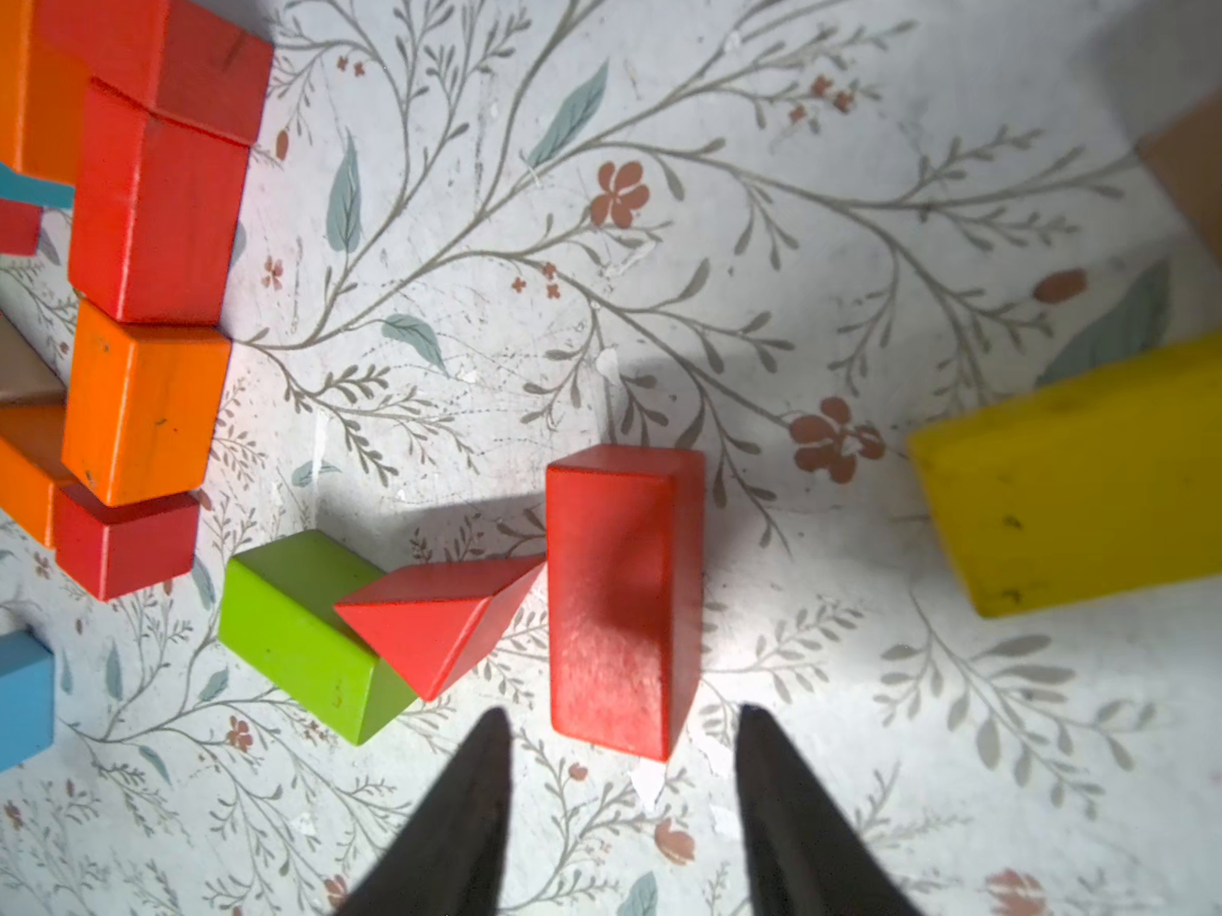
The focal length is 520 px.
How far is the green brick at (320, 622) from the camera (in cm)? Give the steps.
Actual size ≈ 6.8 cm
Opposite edges: (235, 555), (416, 697)
Size in the image = √((416 − 235)² + (697 − 555)²) = 230 px
Depth = focal length × actual size ÷ size in the image = 520 × 6.8 ÷ 230 = 15.4 cm
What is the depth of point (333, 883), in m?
0.21
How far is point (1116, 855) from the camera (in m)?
0.11
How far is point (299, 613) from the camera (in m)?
0.15
